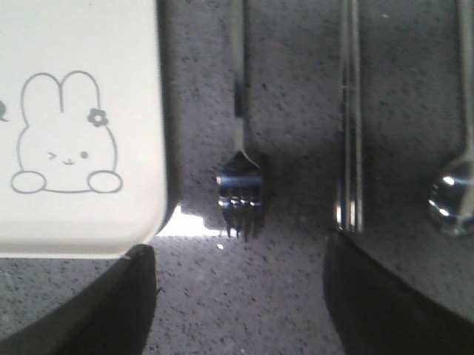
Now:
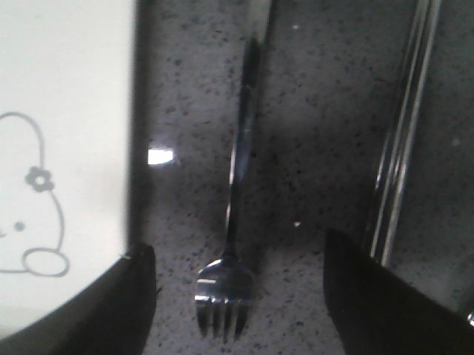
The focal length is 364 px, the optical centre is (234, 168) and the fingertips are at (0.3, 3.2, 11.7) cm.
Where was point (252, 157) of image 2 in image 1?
[247, 87]
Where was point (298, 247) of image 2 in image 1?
[292, 154]
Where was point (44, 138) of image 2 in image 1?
[99, 87]
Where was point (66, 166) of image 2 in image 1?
[116, 105]
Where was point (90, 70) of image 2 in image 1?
[128, 37]
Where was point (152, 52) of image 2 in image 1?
[168, 20]
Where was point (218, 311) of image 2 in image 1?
[239, 215]
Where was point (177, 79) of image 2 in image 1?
[187, 37]
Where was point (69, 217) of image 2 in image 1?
[120, 144]
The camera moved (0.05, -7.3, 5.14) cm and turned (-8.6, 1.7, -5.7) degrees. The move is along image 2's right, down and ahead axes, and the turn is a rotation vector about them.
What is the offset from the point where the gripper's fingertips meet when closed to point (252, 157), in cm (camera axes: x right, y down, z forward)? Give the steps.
In image 1: (247, 87)
Lens distortion: small
Without the rotation = (247, 87) rotated by (8.6, -1.7, 5.7) degrees = (248, 29)
Parallax in y = 29 - 157 = -128 px
Pixels from centre = 29 - 168 = -139 px
Depth = (focal length * move down - pixels from centre * move ahead) / parallax = (364 * (-7.3) - (-139) * 5.14) / (-128) = (-2657.2 - (-714.46)) / (-128) = -1942.74 / (-128) = 15.2 cm
Right of the camera = (x - centre x) * depth / focal length = (252 - 234) * 15.2 / 364 = 0.8 cm
Down from the camera = (y - centre y) * depth / focal length = (157 - 168) * 15.2 / 364 = -0.5 cm
Offset = (right, down, depth) - fingertips = (0.8, -0.5, 15.2) - (0.3, 3.2, 11.7) = (0.5, -3.7, 3.5) cm
Between the fingers? no
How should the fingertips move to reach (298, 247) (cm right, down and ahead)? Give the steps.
In image 1: (292, 154)
Lens distortion: small
Without the rotation = (292, 154) rotated by (8.6, -1.7, 5.7) degrees = (286, 104)
Parallax in y = 104 - 247 = -143 px
Pixels from centre = 104 - 168 = -64 px
Depth = (focal length * move down - pixels from centre * move ahead) / parallax = (364 * (-7.3) - (-64) * 5.14) / (-143) = (-2657.2 - (-328.96)) / (-143) = -2328.24 / (-143) = 16.3 cm
Right of the camera = (x - centre x) * depth / focal length = (298 - 234) * 16.3 / 364 = 2.9 cm
Down from the camera = (y - centre y) * depth / focal length = (247 - 168) * 16.3 / 364 = 3.5 cm
Offset = (right, down, depth) - fingertips = (2.9, 3.5, 16.3) - (0.3, 3.2, 11.7) = (2.6, 0.3, 4.6) cm
Between the fingers? no
